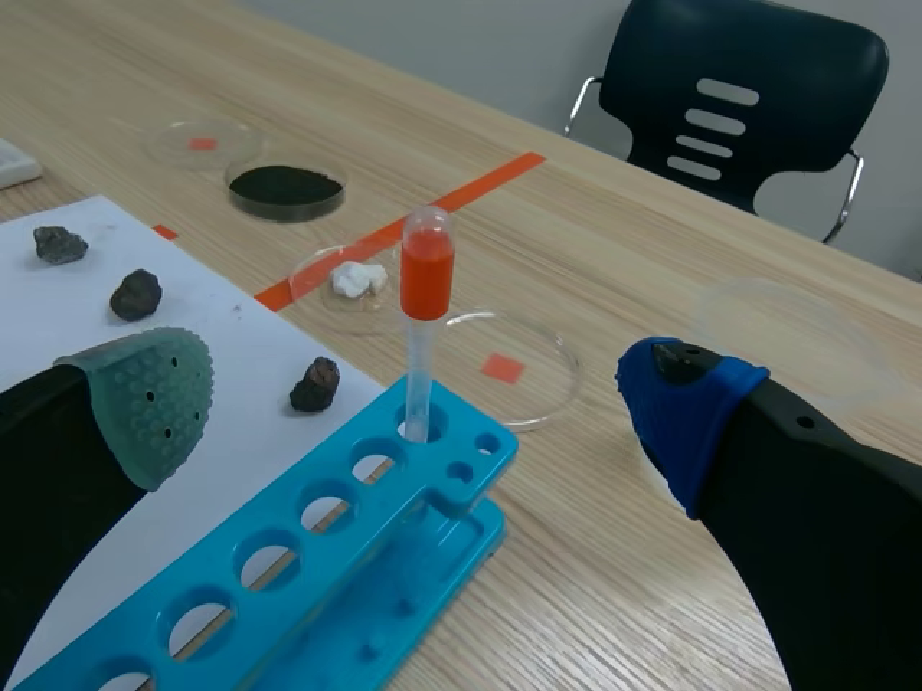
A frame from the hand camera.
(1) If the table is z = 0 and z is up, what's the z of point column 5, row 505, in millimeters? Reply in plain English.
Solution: Point column 5, row 505 is 153 millimeters above the table.
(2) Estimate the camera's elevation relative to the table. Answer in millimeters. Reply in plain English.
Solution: The lens's height over the table is 230 millimeters.
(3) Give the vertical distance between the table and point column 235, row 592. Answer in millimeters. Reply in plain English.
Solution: Measured up from the table, point column 235, row 592 is at 74 millimeters.
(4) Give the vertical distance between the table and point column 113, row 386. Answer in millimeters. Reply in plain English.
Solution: Relative to the table, the height of point column 113, row 386 is 155 millimeters.
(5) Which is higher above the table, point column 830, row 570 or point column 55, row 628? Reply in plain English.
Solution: The one that's higher is point column 830, row 570.
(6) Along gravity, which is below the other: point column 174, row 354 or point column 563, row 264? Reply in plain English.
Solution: The one that's lower is point column 563, row 264.
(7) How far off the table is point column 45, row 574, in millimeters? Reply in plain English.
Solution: Relative to the table, the height of point column 45, row 574 is 139 millimeters.
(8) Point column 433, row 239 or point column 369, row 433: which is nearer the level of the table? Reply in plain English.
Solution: The one that's lower is point column 369, row 433.
